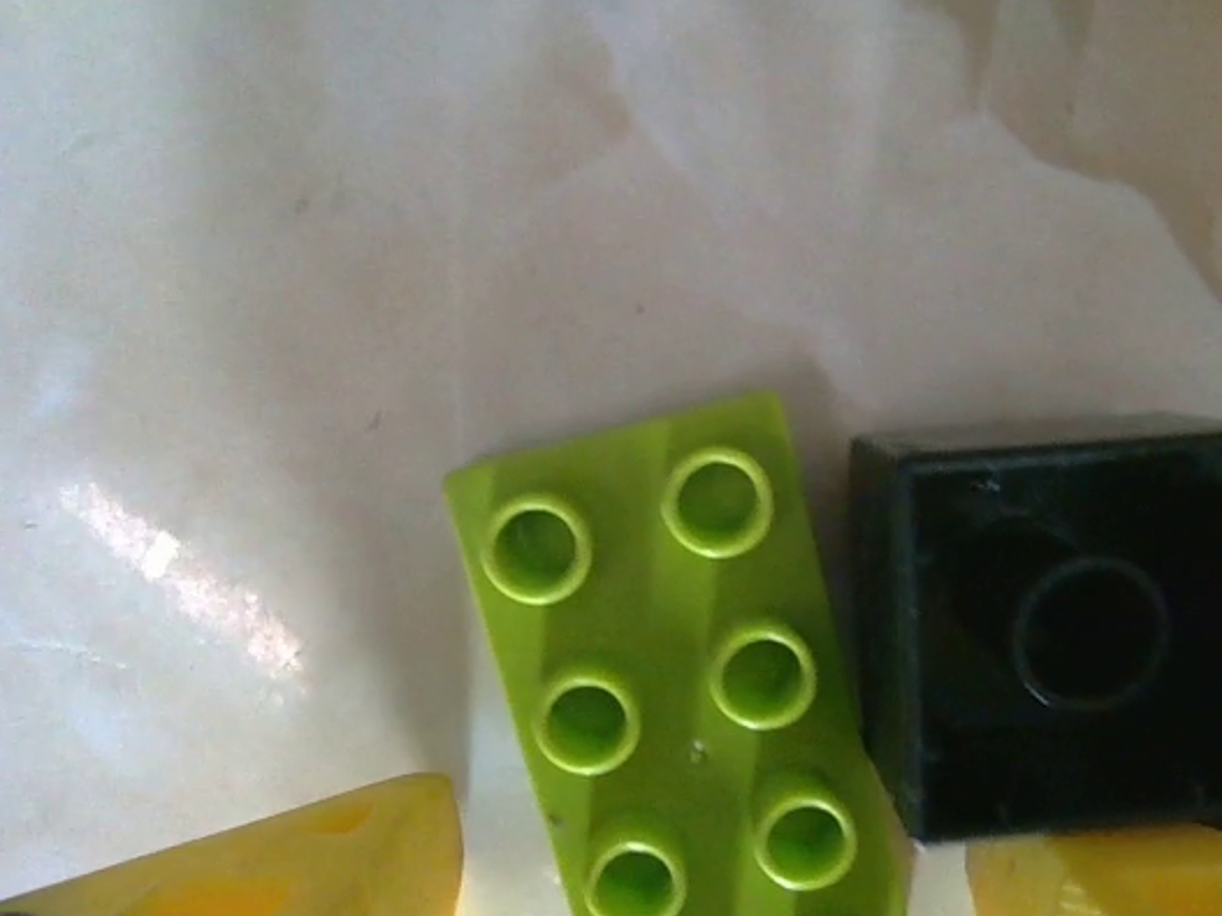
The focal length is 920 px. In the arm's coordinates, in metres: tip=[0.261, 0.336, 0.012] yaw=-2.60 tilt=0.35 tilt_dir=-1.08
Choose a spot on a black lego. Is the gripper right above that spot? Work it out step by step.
Black lego: pixel (1081, 629)
Going straight down, the gripper lands at: (716, 820)
Error right in the image ≈ 0.029 m
Error up in the image ≈ 0.025 m
Image right, in the arm's axes = (cos(yaw), sin(yaw)) = (cos(-2.60), sin(-2.60)) = (-0.857, -0.516)
Image up, in the arm's axes = (-sin(yaw), cos(yaw)) = (0.516, -0.857)
Move = error right * image right + error up * image up = 0.029 * (-0.857, -0.516) + 0.025 * (0.516, -0.857) = (-0.012, -0.036) m
New position = tip + move = (0.261, 0.336) + (-0.012, -0.036) = (0.249, 0.300) m
Distance to move = sqrt((-0.012)^2 + (-0.036)^2) = 0.038 m
Lined up (within 0.02 m)? 0.038 >= 0.02, so no
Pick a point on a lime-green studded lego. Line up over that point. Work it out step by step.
Lime-green studded lego: pixel (675, 699)
Going straight down, the gripper lands at: (716, 820)
Error right in the image ≈ -0.004 m
Error up in the image ≈ 0.016 m
Image right, in the arm's axes = (cos(yaw), sin(yaw)) = (cos(-2.60), sin(-2.60)) = (-0.857, -0.516)
Image up, in the arm's axes = (-sin(yaw), cos(yaw)) = (0.516, -0.857)
Move = error right * image right + error up * image up = -0.004 * (-0.857, -0.516) + 0.016 * (0.516, -0.857) = (0.012, -0.012) m
New position = tip + move = (0.261, 0.336) + (0.012, -0.012) = (0.273, 0.324) m
Distance to move = sqrt(0.012^2 + (-0.012)^2) = 0.017 m
Lined up already (within 0.02 m)? 0.017 < 0.02, so yes
